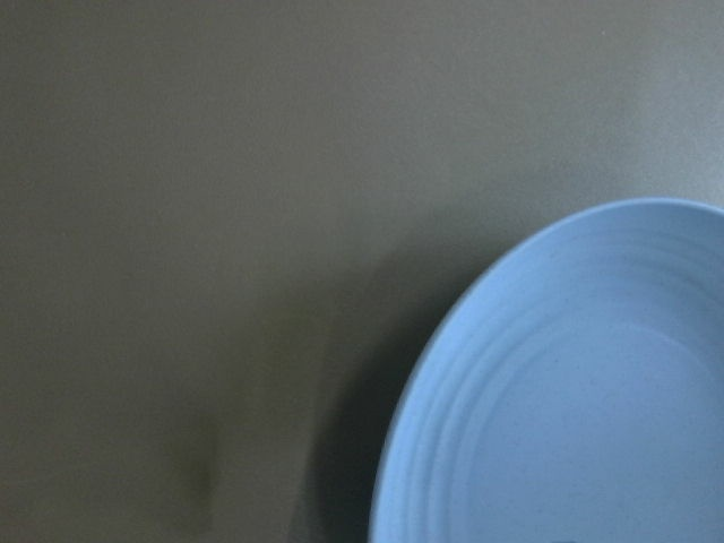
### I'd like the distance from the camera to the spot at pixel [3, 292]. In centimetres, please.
15.2 cm

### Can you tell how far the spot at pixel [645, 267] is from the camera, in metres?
0.203 m

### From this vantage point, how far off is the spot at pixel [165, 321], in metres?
0.164 m

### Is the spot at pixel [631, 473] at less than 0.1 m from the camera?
No

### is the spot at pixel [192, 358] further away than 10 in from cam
No

